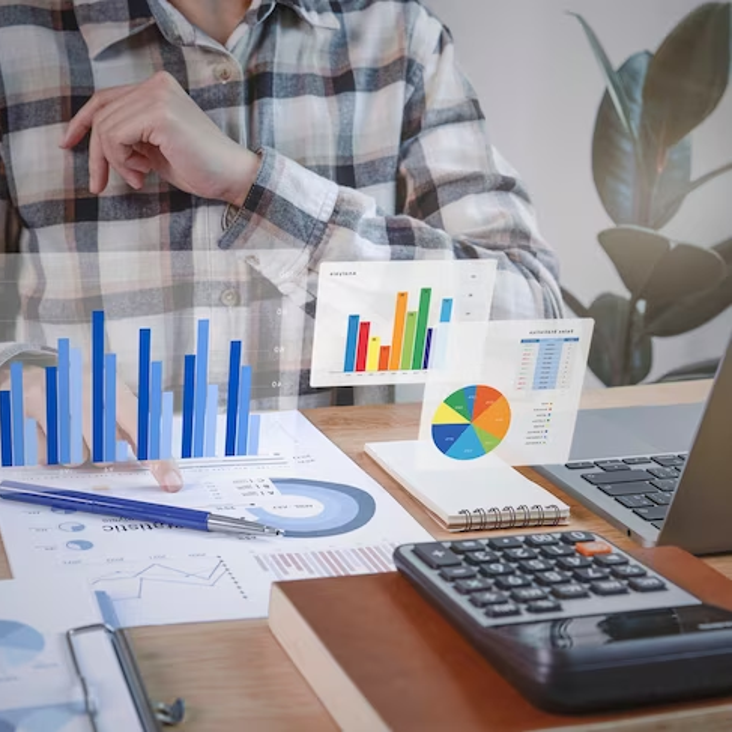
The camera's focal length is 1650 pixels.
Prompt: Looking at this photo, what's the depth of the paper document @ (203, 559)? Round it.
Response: Its depth is about 79 cm.

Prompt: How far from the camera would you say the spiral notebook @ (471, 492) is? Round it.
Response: The spiral notebook @ (471, 492) sits about 88 cm away.

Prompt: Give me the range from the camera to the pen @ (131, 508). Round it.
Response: It's 83 cm away.

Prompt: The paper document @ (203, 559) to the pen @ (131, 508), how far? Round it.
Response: That's roughly 5 cm.

